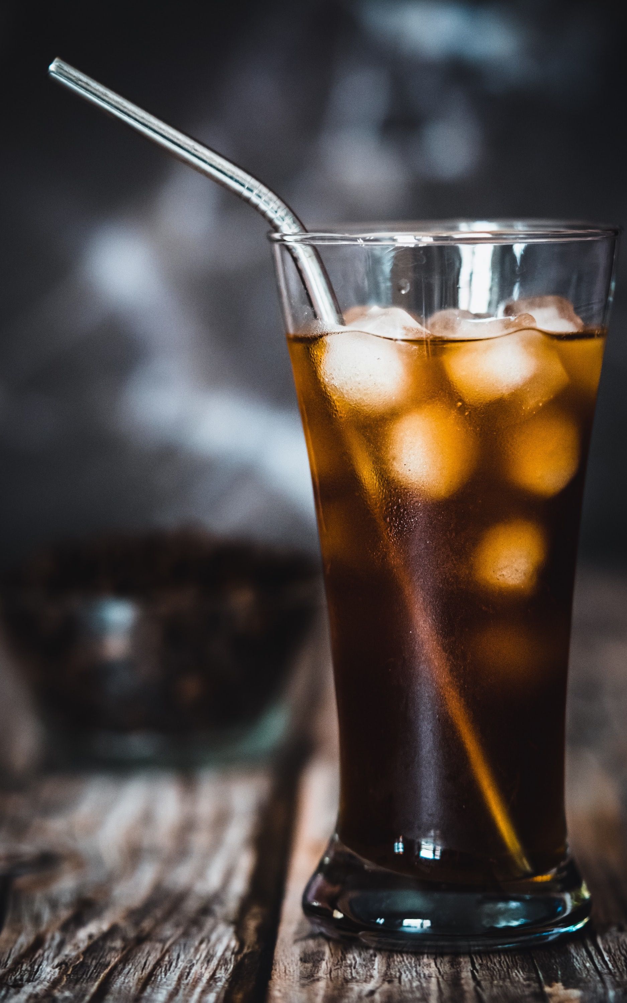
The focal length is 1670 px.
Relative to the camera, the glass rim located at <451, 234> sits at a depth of 0.356 metres.
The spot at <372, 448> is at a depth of 0.371 metres.
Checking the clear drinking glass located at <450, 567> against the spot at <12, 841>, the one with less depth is the clear drinking glass located at <450, 567>.
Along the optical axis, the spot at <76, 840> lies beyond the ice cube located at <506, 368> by 0.086 metres.
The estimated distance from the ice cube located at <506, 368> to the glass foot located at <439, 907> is 0.119 metres.
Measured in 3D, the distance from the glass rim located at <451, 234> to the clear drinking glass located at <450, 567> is 0.073 metres.
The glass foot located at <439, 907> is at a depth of 0.368 metres.
